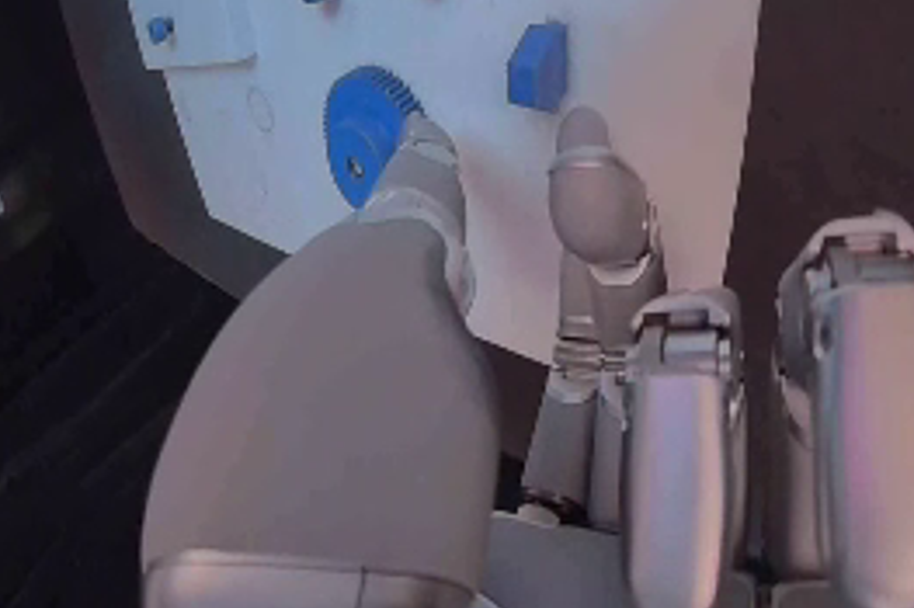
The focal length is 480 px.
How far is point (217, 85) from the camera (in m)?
0.27
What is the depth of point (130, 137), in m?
0.41
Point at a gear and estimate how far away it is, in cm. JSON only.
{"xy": [377, 133], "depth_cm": 18.4}
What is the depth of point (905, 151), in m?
0.11
